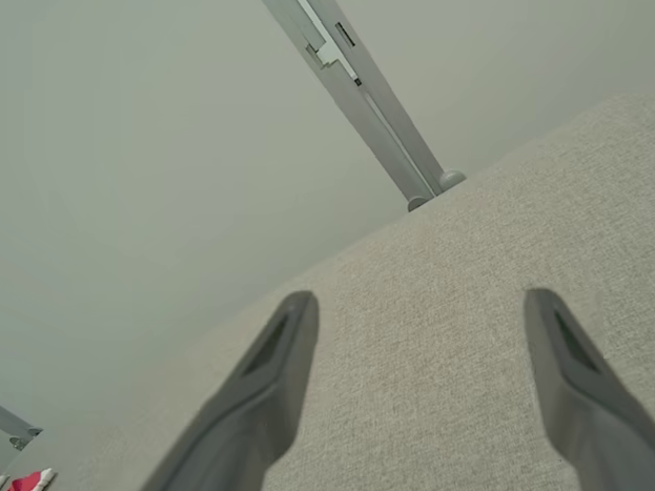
[request] How far do you reckon the post at (327,45) is from pixel (158,263), in cm? Roughly is fine. Reply in plain English.
[reply] About 46cm apart.
[request] Tell me how much more distant pixel (108,1) is than pixel (493,325). Give it in cm. Roughly is fine. Reply in plain English.
[reply] Roughly 43cm farther from the camera.
[request] Now find how far pixel (493,325) is from pixel (108,1). Give it in cm. Roughly is fine. Reply in plain English.
[reply] 67cm or so.
[request] Looking at this photo, what's the depth of the post at (327,45), in cm? Roughly is fine. Reply in plain English.
[reply] The post at (327,45) sits about 71cm away.
